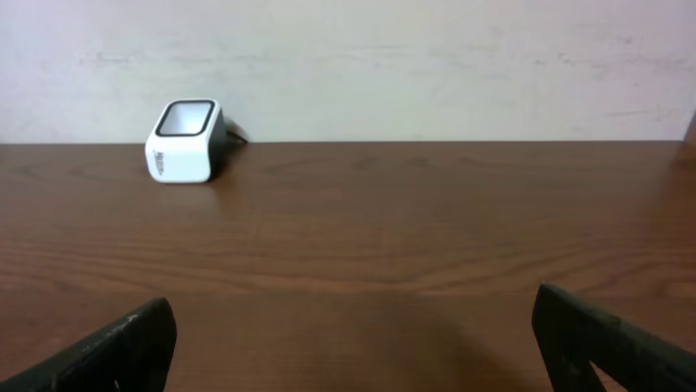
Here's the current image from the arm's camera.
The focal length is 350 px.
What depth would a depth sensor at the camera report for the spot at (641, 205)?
The depth is 429 mm.

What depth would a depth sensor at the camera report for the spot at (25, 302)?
The depth is 316 mm.

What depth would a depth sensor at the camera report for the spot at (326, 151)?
The depth is 577 mm.

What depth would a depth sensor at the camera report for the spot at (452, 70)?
The depth is 552 mm.

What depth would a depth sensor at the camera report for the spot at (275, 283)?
The depth is 329 mm.

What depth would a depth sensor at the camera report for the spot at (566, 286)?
The depth is 317 mm.

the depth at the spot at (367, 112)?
Roughly 589 mm.

